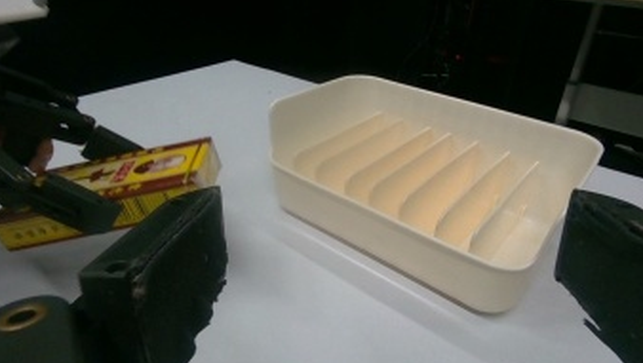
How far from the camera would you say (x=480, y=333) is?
25.6cm

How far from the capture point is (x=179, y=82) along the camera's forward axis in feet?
2.227

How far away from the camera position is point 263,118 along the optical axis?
0.557 meters

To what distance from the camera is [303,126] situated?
0.380 metres

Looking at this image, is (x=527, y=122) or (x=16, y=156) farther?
(x=527, y=122)

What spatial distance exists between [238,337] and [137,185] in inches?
4.30

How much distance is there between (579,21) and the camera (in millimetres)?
1645

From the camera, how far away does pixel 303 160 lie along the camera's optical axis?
1.106 ft

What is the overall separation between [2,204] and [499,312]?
0.971 ft

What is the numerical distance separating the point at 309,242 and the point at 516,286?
15.8cm

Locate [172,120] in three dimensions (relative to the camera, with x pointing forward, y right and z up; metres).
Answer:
(0.548, -0.191, 0.078)

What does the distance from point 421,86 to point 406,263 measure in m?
1.700

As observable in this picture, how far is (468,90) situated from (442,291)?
217.4 cm

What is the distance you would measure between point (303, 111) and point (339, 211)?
0.367 ft

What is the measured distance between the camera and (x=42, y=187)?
22.4 centimetres

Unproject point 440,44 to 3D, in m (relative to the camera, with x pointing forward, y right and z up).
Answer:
(2.053, 0.599, 0.687)

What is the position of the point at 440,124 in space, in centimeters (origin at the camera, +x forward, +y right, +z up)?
(37.5, 11.0, 5.2)

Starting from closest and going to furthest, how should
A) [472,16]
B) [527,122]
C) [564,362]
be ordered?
[564,362]
[527,122]
[472,16]

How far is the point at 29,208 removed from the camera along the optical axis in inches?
8.90

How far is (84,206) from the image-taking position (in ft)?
0.756

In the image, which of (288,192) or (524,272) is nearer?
(524,272)

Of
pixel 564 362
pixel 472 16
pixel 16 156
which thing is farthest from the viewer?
pixel 472 16

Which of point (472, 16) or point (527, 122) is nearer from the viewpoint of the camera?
point (527, 122)
